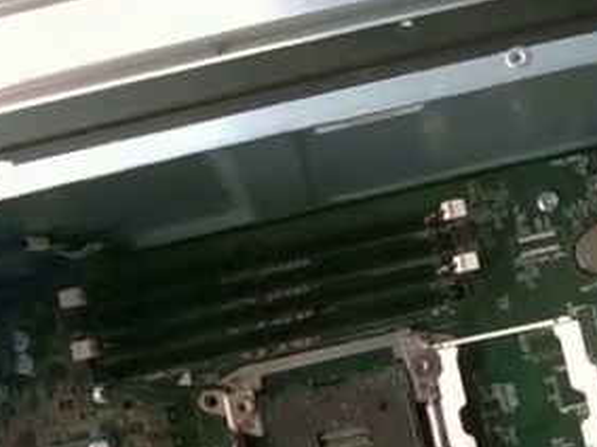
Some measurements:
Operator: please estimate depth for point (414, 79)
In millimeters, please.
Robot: ~184 mm
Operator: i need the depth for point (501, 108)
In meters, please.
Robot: ~0.25 m
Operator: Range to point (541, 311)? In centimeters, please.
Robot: ~32 cm
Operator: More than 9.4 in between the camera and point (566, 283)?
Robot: yep
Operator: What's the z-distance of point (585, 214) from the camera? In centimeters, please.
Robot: ~33 cm
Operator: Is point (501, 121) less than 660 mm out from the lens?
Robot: yep
